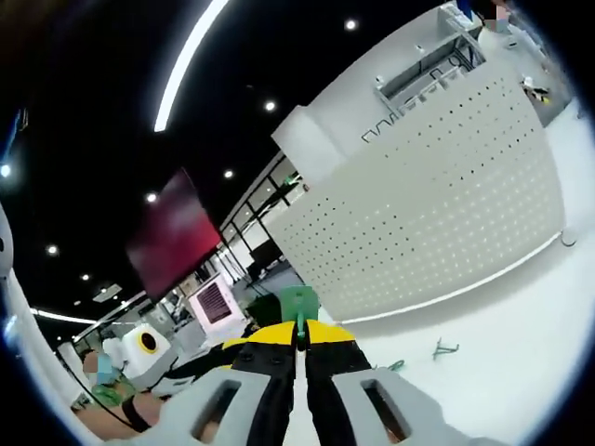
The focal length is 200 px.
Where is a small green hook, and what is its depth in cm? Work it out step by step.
Location: (299, 302)
Opposite edges: (280, 315), (319, 307)
Size in pixels = √((319 - 280)² + (315 - 307)²) = 40 px
Actual size ≈ 2.6 cm
Distance from the camera = focal length · actual size / size in pixels = 200 · 2.6 / 40 = 13.0 cm
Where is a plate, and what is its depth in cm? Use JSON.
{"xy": [428, 223], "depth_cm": 31.3}
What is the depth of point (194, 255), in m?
0.654
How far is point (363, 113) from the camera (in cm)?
227.1
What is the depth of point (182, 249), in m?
0.659
